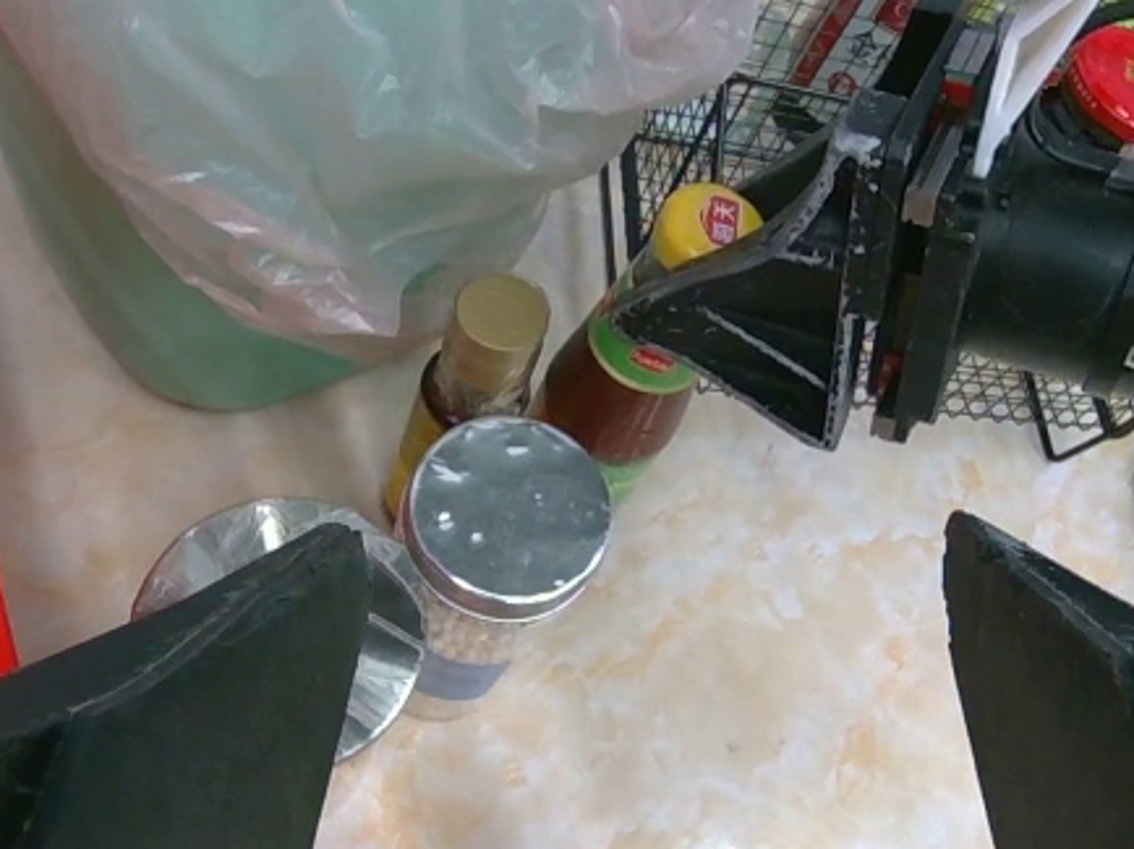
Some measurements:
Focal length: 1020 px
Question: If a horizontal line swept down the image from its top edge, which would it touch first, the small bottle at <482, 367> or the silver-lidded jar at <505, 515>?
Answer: the small bottle

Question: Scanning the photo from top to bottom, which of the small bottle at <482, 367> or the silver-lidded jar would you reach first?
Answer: the small bottle

